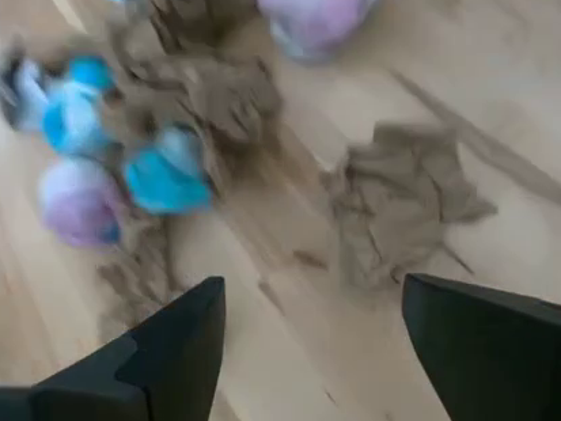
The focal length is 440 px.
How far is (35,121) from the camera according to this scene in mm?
262

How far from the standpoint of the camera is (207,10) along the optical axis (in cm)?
21.6

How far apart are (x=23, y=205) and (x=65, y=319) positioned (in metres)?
0.08

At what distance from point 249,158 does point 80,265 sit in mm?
115

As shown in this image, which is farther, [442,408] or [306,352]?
[306,352]

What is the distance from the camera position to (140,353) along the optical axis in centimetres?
6.6

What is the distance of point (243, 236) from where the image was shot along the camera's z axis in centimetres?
20.8

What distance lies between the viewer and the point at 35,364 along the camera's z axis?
243 mm

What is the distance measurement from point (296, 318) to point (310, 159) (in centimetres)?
7.1

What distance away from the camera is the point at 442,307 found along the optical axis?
89 mm

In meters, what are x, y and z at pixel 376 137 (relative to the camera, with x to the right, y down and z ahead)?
(0.041, -0.031, 0.189)

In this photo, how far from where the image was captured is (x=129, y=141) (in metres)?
0.20

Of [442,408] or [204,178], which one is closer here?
[442,408]

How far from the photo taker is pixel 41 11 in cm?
28.1

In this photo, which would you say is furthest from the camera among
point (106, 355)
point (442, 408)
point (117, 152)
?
point (117, 152)

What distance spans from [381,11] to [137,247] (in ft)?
0.52

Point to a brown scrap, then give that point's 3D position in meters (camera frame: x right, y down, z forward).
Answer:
(400, 207), at (0.049, -0.001, 0.182)

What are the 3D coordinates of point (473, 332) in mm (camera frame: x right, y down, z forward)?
(35, 22, 79)
